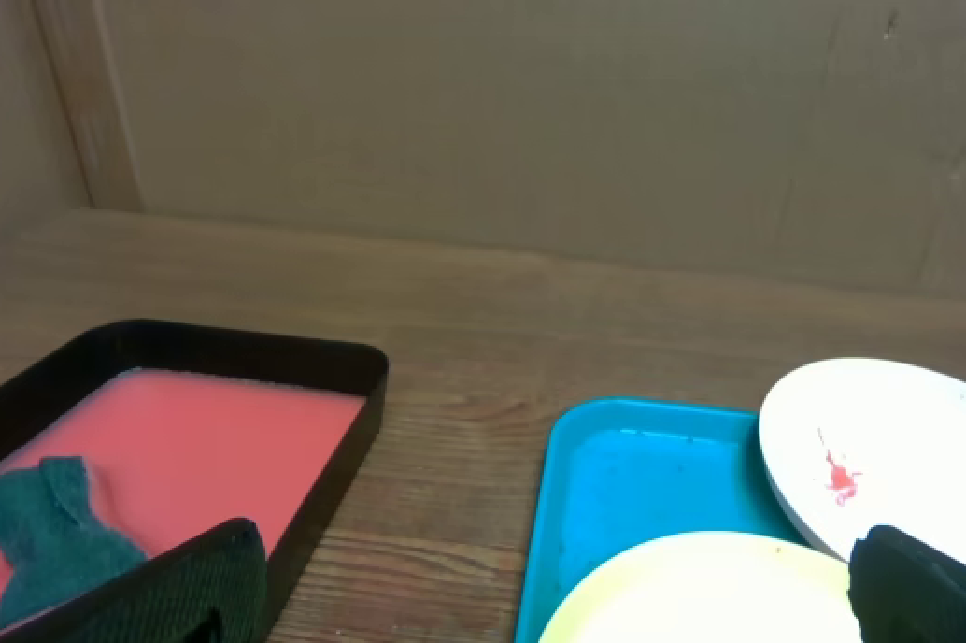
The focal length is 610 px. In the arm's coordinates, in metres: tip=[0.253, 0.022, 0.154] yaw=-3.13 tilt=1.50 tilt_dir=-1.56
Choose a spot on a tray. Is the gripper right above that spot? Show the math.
Tray: pixel (647, 457)
Where the gripper would land: below the image
Gap right in the image ≈ 0.066 m
Gap up in the image ≈ 0.210 m
Image right, in the arm's axes = (cos(yaw), sin(yaw)) = (cos(-3.13), sin(-3.13)) = (-1.000, -0.012)
Image up, in the arm's axes = (-sin(yaw), cos(yaw)) = (0.012, -1.000)
Move = gap right × image right + gap up × image up = 0.066 × (-1.000, -0.012) + 0.210 × (0.012, -1.000) = (-0.063, -0.211) m
Goal = tip + move = (0.253, 0.022) + (-0.063, -0.211) = (0.190, -0.189) m
Length of the move = √((-0.063)² + (-0.211)²) = 0.220 m
Lined up (within 0.02 m)? 0.220 ≥ 0.02, so no
